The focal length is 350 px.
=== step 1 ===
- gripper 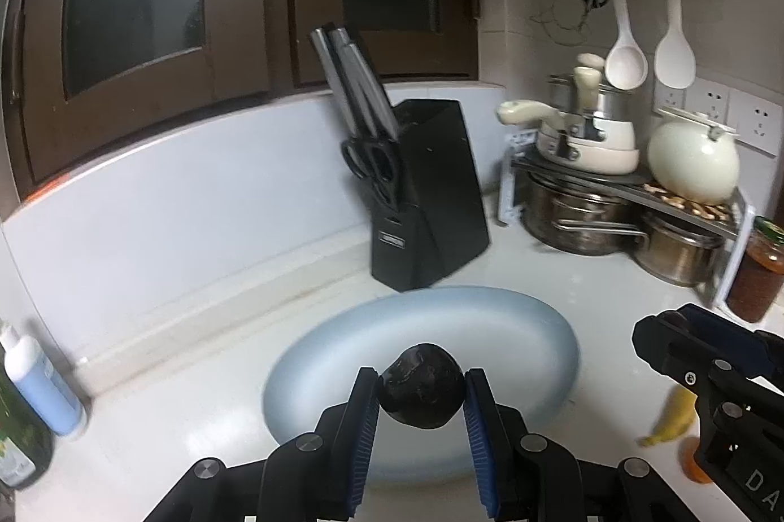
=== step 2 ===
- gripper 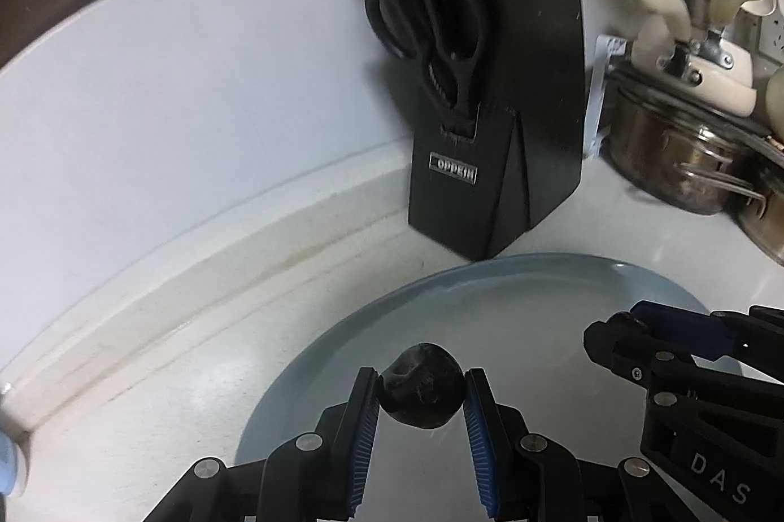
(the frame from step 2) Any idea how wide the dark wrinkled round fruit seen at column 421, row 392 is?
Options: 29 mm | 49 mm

29 mm

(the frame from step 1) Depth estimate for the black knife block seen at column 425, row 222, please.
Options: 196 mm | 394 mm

394 mm

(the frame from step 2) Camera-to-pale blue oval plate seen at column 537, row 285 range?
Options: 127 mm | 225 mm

225 mm

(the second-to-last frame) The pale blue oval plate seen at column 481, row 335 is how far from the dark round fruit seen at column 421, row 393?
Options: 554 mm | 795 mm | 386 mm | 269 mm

269 mm

